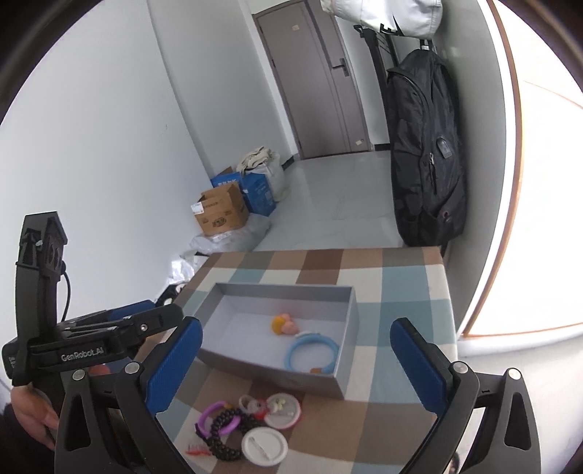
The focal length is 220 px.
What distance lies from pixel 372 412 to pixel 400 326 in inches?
5.22

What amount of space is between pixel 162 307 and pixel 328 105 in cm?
250.7

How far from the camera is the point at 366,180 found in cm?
160.5

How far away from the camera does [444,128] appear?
0.966 ft

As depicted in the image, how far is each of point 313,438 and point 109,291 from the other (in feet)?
3.521

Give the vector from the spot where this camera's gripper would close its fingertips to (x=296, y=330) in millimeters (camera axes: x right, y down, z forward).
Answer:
(-2, 54, 127)

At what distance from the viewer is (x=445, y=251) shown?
0.542 metres

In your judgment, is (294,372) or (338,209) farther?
(338,209)

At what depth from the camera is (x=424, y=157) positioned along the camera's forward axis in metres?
0.336

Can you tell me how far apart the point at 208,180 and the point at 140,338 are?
140.7 centimetres

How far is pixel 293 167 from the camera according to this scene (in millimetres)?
2347

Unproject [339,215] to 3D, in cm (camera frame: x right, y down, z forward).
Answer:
(24.9, -22.8, 130.2)

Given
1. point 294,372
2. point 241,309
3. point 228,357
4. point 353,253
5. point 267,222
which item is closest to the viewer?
point 294,372

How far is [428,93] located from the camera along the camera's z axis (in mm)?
268

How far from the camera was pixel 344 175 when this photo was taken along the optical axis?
1.789 meters

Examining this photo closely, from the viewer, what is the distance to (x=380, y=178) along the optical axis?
5.162 ft

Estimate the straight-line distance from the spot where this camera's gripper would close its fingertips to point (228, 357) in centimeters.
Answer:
10.3

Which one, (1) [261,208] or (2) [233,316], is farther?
(1) [261,208]

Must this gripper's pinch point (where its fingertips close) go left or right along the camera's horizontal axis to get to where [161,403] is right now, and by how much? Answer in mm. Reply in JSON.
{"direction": "left", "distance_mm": 51}

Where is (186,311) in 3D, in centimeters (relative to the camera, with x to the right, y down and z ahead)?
(-19.0, 9.8, 34.4)

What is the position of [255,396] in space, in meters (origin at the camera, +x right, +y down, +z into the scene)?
(-0.046, 0.154, 0.206)

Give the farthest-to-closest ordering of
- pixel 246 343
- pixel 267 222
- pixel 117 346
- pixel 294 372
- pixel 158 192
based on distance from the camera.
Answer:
1. pixel 267 222
2. pixel 158 192
3. pixel 246 343
4. pixel 294 372
5. pixel 117 346

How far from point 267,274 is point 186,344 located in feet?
0.938

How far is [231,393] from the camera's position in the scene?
0.213 metres

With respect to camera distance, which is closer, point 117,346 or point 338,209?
point 117,346

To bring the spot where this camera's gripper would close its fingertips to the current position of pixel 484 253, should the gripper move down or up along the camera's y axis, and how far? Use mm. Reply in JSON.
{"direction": "up", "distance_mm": 37}

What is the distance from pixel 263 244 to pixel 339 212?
1.618 ft
